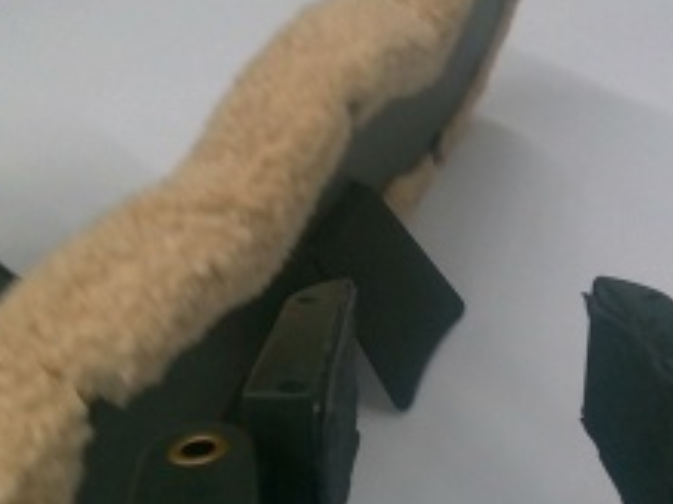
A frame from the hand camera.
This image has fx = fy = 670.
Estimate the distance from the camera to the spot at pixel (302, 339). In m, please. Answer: 0.085 m.
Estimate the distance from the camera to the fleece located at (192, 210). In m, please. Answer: 0.148 m.
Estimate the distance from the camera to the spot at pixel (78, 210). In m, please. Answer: 0.337 m.
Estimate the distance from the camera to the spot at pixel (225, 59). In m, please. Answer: 0.400 m.
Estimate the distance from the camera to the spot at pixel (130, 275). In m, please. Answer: 0.139 m.
